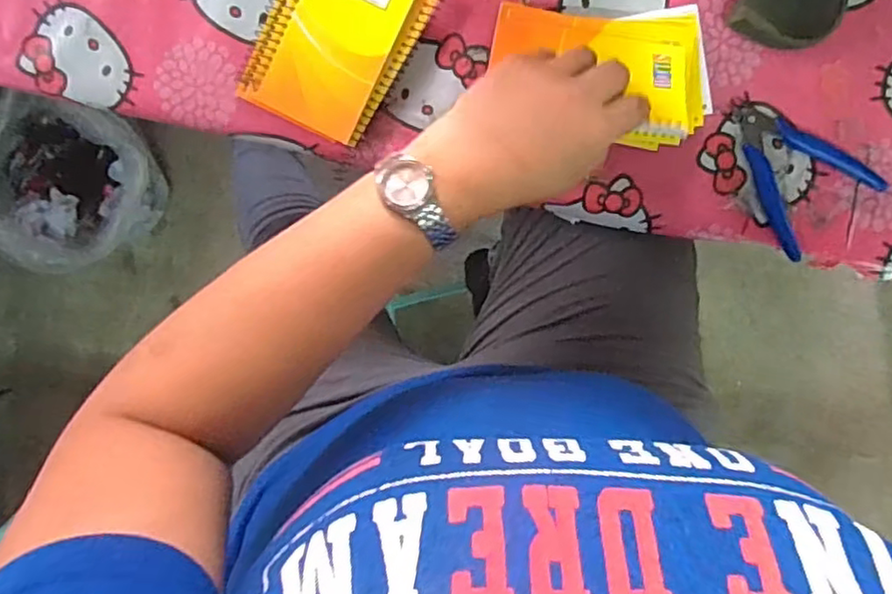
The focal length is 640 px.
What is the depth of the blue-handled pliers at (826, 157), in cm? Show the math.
Edge pixels: (740, 109), (887, 190)
True span across the line of sight ~ 12.5 cm
Span in pixels = sqrt((887 - 740)**2 + (190 - 109)**2) = 168 px
Distance from the camera = focal length * true span / span in pixels = 640 * 12.5 / 168 = 47.6 cm
